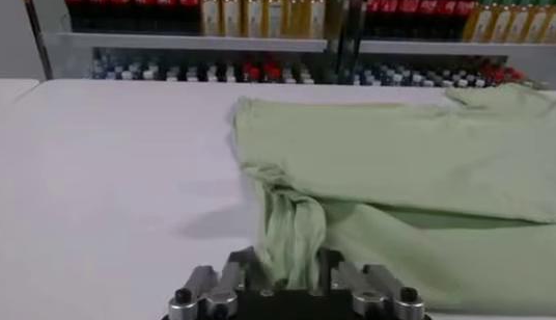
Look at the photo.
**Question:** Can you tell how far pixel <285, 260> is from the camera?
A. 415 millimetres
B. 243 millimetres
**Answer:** B

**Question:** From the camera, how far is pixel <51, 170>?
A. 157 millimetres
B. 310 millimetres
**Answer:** B

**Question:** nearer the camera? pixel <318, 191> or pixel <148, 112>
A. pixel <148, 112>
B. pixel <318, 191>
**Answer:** B

